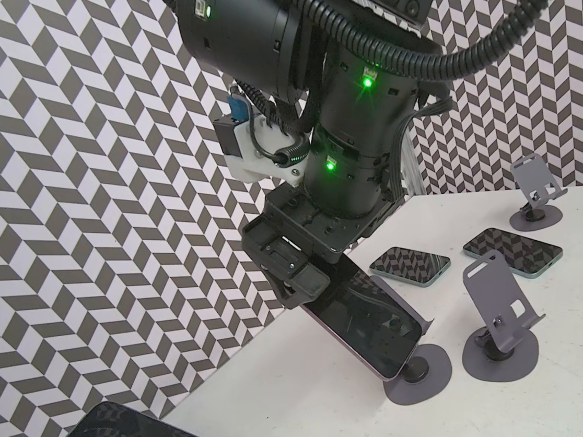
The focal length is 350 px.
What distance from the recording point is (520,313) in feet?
1.047

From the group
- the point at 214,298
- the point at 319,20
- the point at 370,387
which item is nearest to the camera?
the point at 319,20

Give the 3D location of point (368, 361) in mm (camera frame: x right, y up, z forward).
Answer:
(73, -129, 317)

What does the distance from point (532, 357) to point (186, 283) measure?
50.5cm

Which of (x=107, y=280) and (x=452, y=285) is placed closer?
(x=452, y=285)

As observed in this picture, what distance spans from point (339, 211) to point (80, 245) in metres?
0.411

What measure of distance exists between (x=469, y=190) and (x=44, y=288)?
2.533 feet

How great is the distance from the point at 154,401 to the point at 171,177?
12.44 inches

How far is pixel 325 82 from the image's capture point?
0.218 m

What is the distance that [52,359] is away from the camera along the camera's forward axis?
1.719 feet

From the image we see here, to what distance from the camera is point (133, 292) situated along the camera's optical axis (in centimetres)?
57.3

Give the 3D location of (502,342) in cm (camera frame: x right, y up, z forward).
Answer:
(20.0, -11.0, 28.8)

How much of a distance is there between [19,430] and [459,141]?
0.849 meters

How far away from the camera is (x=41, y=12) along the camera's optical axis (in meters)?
0.530

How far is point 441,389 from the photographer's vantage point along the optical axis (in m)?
0.332

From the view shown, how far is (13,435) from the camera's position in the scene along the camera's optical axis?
499 mm

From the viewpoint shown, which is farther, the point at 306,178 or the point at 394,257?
the point at 394,257

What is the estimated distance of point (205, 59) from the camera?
0.768 feet

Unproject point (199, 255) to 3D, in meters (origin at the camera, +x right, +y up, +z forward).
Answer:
(-0.135, -0.062, 0.618)

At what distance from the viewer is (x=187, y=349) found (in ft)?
1.985

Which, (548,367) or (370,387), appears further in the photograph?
(370,387)

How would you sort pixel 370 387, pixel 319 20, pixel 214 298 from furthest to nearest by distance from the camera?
pixel 214 298 → pixel 370 387 → pixel 319 20

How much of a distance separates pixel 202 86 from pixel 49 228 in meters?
0.274
